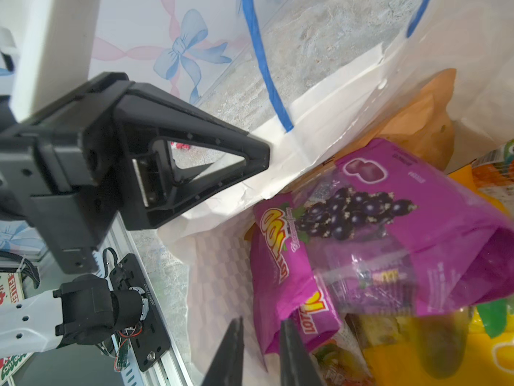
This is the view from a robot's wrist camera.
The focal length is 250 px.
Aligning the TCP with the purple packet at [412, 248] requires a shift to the right.
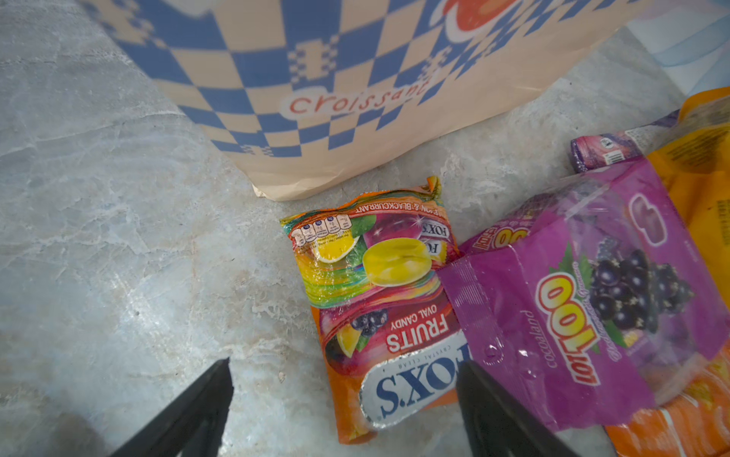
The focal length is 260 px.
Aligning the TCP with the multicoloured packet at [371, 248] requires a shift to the right.
